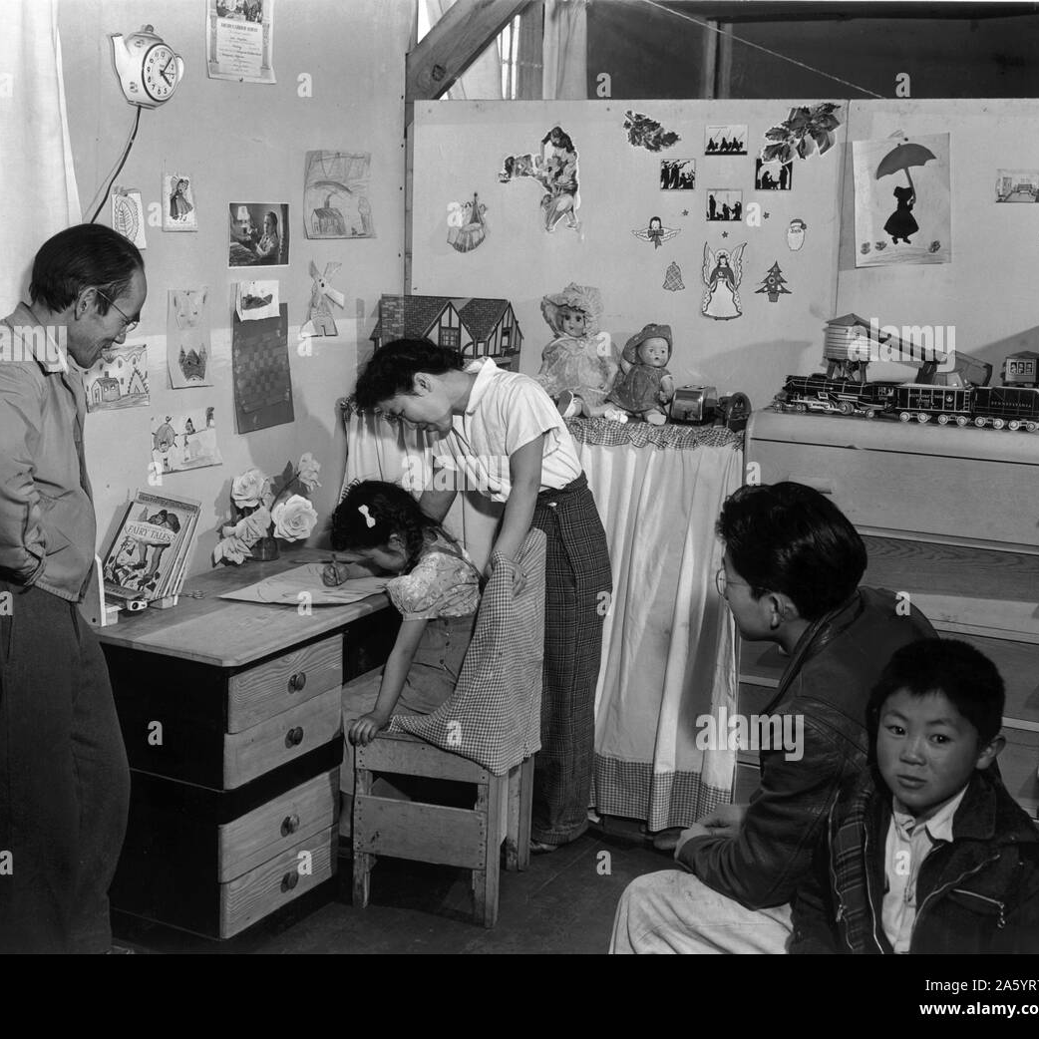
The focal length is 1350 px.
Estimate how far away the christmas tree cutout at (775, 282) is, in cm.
403.1
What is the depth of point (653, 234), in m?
4.148
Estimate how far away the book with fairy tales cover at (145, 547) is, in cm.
332.6
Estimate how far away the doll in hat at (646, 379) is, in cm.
405.1
